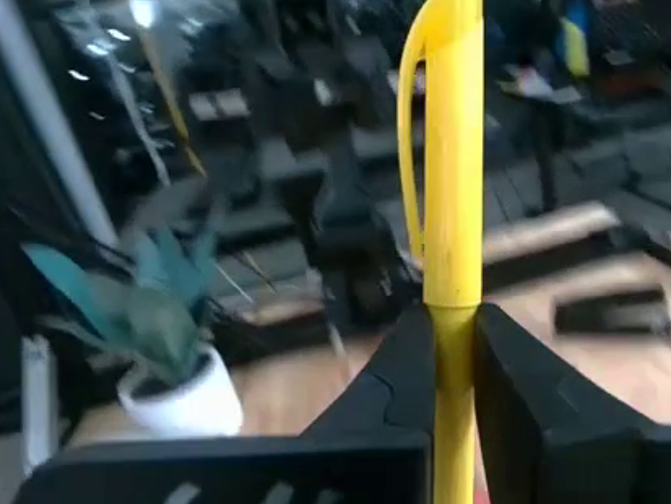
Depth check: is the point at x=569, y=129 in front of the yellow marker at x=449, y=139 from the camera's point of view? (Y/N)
N.
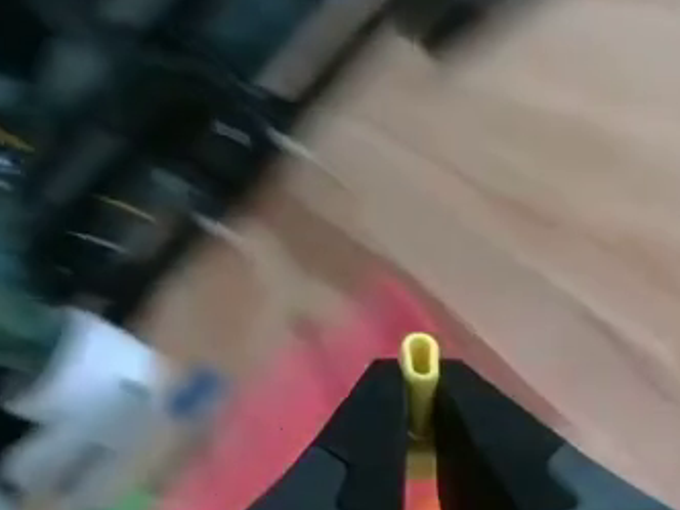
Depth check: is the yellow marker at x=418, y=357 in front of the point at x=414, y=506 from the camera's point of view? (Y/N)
Y.
